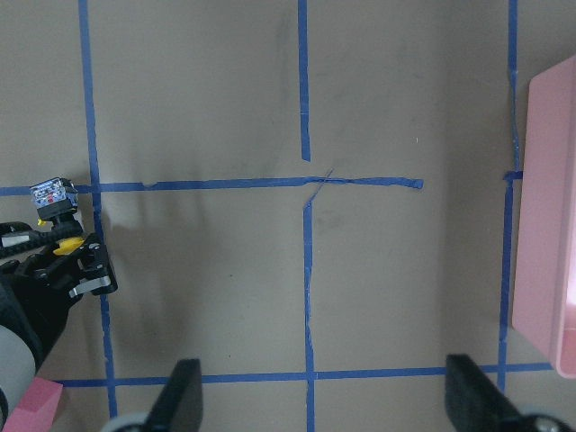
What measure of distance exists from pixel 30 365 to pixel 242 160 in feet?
0.922

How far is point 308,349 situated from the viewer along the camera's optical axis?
20.03 inches

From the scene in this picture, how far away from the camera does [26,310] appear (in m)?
0.325

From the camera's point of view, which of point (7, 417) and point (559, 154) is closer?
point (7, 417)

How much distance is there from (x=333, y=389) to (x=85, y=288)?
312 millimetres

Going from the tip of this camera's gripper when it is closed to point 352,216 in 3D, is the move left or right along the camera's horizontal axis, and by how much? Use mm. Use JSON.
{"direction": "right", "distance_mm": 61}

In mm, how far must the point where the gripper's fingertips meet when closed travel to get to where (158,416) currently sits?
68

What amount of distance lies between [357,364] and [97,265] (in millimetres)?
320

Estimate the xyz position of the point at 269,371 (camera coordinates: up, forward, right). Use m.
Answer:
(-0.188, 0.512, -0.024)

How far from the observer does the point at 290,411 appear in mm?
519

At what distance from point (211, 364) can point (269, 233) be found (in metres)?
0.178

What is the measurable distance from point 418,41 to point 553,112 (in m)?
0.158

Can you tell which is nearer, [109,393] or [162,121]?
[162,121]

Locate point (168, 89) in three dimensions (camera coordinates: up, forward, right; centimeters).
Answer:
(14.3, 46.7, -13.5)

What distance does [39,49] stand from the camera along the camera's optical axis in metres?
0.459

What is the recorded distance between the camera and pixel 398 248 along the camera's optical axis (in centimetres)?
49.4

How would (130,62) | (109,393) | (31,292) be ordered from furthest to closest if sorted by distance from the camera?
(109,393)
(130,62)
(31,292)

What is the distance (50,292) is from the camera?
1.164ft

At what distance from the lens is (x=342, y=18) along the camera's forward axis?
18.09 inches

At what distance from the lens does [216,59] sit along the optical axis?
46.3 centimetres

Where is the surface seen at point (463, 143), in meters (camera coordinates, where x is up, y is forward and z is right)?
(0.085, 0.479, 0.200)

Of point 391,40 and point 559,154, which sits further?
point 391,40

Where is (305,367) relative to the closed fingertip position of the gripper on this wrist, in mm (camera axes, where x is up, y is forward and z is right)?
(-126, 351, 8)

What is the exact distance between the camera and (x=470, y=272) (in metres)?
0.500

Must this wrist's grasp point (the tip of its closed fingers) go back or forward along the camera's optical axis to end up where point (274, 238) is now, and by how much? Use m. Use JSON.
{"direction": "forward", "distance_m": 0.330}

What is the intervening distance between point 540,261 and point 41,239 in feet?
1.674

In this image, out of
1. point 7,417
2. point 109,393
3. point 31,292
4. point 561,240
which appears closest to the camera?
point 7,417
